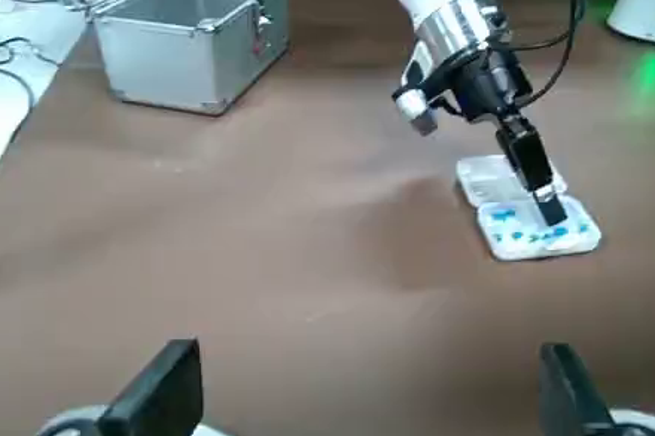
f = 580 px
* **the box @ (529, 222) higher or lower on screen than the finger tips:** Higher.
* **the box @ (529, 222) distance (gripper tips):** 43.2 cm.
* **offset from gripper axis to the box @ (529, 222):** 12.3 cm right and 6.0 cm down.
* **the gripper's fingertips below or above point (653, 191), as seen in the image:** Below.
